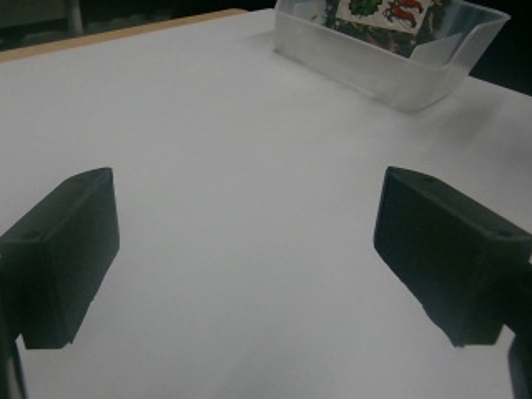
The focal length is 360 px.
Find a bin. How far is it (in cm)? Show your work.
Pixel: (388, 60)
Edges: (285, 55), (479, 55)
Apparent size = 479 − 285 = 194 px
Real size ≈ 21.7 cm
Depth = focal length × real size ÷ apparent size = 360 × 21.7 ÷ 194 = 40.3 cm
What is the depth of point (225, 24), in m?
0.558
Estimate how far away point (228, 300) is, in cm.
19.4
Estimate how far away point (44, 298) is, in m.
0.069
